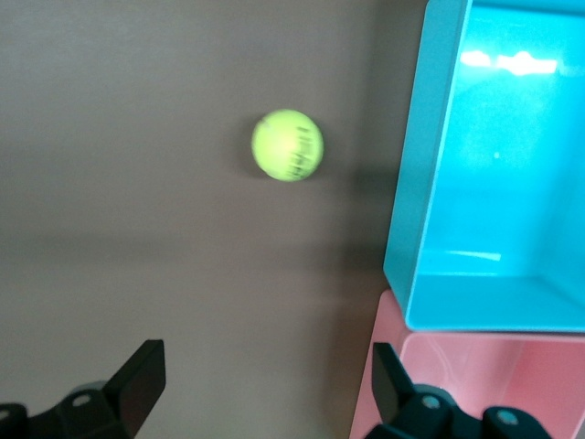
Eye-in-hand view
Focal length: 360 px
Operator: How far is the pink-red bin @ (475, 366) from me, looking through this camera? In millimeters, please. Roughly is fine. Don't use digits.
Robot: five hundred millimetres
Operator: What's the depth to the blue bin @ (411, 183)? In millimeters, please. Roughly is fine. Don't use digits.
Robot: three hundred fifty-one millimetres
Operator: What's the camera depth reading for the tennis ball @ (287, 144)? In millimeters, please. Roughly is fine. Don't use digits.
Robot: three hundred eighteen millimetres
